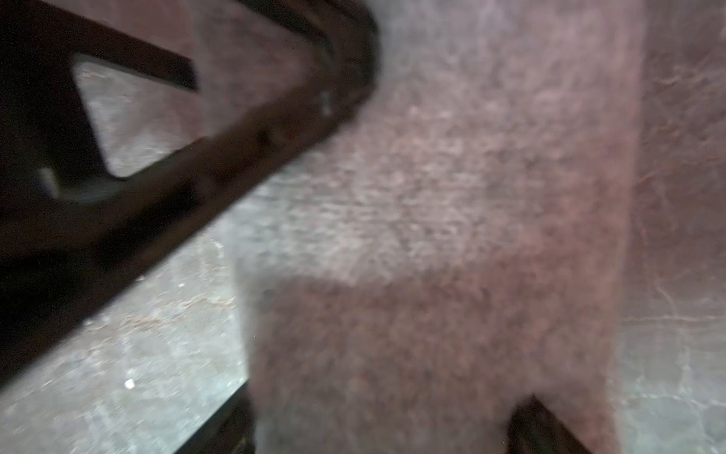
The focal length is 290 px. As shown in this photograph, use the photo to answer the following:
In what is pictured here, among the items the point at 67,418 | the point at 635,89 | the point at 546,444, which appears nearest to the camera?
the point at 546,444

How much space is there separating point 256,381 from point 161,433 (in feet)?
0.431

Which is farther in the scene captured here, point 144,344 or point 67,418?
point 67,418

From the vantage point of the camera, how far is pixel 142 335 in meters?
0.167

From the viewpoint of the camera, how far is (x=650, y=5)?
97mm

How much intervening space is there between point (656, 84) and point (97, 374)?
304 mm

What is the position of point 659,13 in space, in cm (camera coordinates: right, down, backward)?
(10.3, -6.9, -9.6)

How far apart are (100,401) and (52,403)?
1.62 inches

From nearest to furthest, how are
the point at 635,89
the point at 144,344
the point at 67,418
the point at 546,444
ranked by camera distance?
the point at 546,444
the point at 635,89
the point at 144,344
the point at 67,418

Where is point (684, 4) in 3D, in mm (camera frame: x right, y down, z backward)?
(110, -71, -94)

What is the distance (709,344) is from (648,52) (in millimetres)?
102

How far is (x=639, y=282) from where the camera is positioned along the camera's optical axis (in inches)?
4.10

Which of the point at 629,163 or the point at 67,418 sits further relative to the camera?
the point at 67,418

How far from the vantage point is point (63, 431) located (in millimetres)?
191

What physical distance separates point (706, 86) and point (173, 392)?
27.0cm

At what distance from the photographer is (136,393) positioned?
0.566ft

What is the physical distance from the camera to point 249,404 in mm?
87

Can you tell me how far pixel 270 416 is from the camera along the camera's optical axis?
9.1 centimetres

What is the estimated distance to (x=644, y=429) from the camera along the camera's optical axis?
10.8 centimetres

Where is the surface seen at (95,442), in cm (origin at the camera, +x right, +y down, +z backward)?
(-16.6, 12.5, -18.5)

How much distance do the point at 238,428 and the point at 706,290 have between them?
16.4 cm

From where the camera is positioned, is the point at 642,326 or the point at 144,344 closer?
the point at 642,326

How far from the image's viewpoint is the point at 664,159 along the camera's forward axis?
99 millimetres
